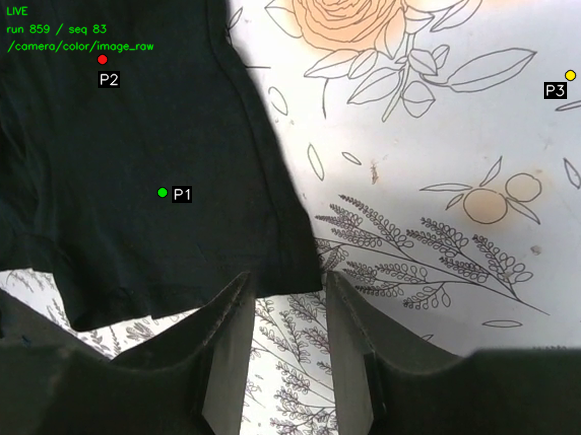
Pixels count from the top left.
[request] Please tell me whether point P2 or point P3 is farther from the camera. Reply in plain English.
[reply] Point P2 sits farther back.
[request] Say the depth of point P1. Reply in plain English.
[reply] It's 0.18 m away.
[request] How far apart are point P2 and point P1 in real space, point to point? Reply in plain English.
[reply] Close to 0.06 m.
